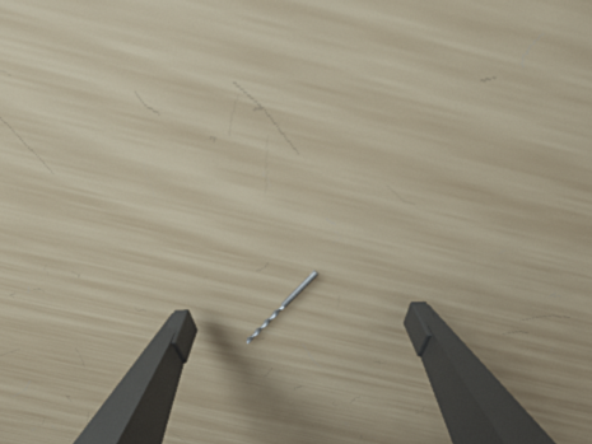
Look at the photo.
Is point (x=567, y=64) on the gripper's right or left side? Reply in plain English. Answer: Right, I think.
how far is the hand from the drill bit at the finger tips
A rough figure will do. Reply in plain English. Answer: It measures 9 mm.
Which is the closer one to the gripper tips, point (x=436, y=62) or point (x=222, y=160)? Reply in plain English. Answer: Point (x=222, y=160) — that one's closer.
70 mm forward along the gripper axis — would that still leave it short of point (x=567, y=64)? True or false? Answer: false
